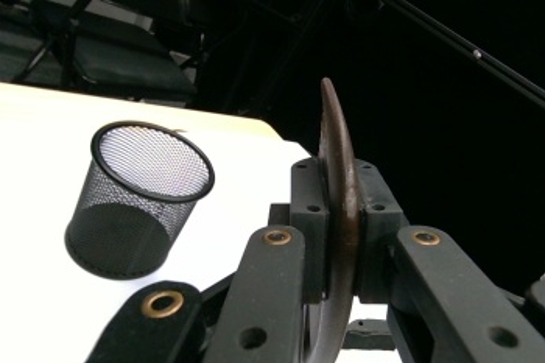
What does the cup seen at (x=151, y=172) measure lengthwise? Tell me briefly.
From one end to the other, the cup seen at (x=151, y=172) is roughly 12.7 cm.
